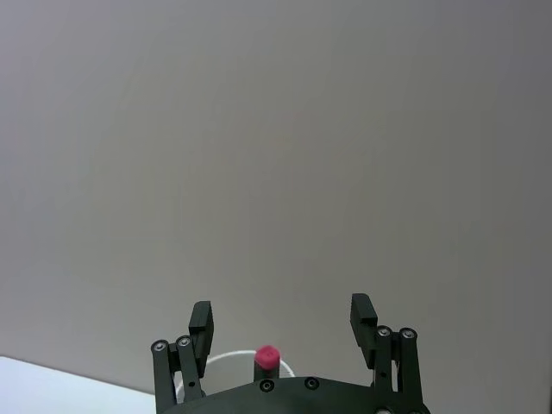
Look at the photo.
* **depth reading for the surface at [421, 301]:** 26 cm
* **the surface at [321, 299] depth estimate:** 29 cm
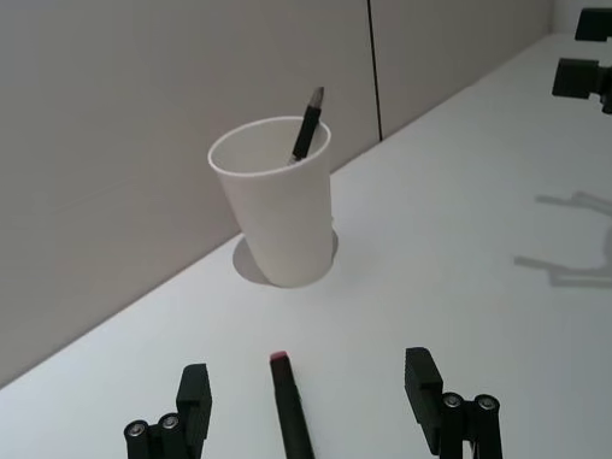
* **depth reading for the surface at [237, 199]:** 33 cm
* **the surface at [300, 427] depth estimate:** 27 cm
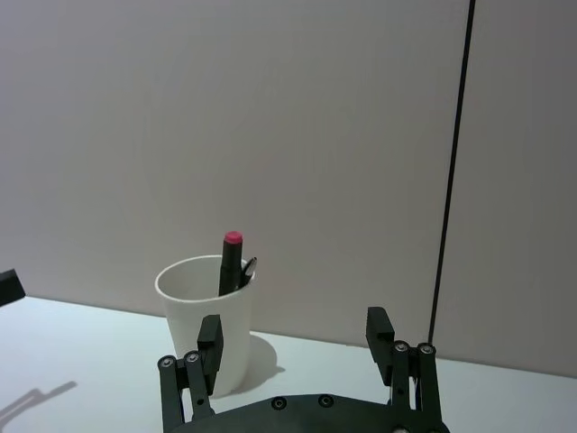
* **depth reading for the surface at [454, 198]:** 33 cm
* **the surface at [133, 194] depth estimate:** 42 cm
